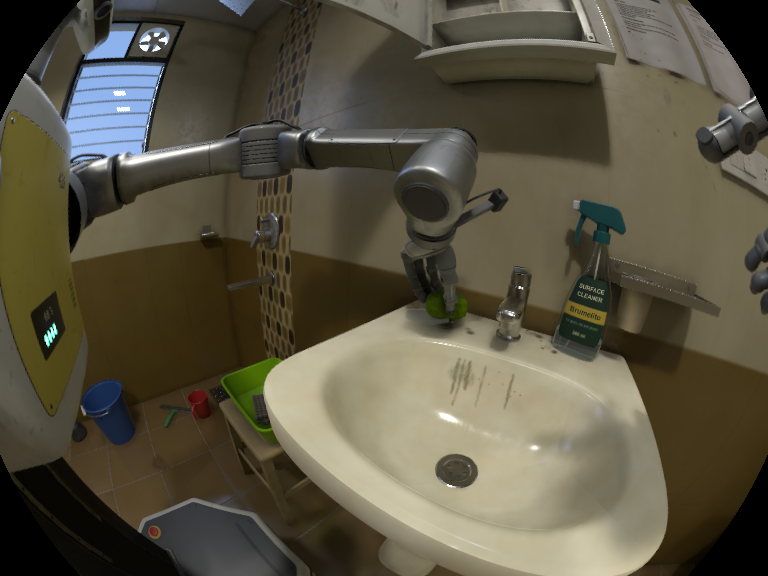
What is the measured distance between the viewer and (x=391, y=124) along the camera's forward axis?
1.738 feet

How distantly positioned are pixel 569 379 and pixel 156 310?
1.69 m

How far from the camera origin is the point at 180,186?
3.190ft

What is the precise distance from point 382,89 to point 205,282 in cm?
136.5

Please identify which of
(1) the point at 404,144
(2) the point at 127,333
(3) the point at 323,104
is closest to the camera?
(1) the point at 404,144

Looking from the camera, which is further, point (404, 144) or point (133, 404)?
point (133, 404)

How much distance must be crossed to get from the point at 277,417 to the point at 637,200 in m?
0.62

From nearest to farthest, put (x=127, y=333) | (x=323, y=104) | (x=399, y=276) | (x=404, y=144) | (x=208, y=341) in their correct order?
(x=404, y=144)
(x=399, y=276)
(x=323, y=104)
(x=127, y=333)
(x=208, y=341)

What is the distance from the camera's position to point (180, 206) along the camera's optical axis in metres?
1.01

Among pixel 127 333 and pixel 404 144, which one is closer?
pixel 404 144

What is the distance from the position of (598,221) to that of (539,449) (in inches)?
13.74

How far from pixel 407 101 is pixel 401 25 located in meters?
0.23

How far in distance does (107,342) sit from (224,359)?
81.6 cm

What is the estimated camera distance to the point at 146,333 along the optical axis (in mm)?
954

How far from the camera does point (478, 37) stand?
326mm

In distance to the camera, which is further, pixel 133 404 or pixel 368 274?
pixel 133 404

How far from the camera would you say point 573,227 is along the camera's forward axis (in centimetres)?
35.3

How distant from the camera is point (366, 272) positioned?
0.66 m

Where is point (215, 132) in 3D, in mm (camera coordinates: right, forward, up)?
(-968, 1026, 893)

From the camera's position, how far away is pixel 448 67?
1.162 ft

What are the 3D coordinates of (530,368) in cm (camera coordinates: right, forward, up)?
(21.5, 31.4, -11.8)

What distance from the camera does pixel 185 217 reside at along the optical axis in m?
1.05

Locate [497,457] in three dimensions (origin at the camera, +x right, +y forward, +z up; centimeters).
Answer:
(16.5, 28.3, -24.6)
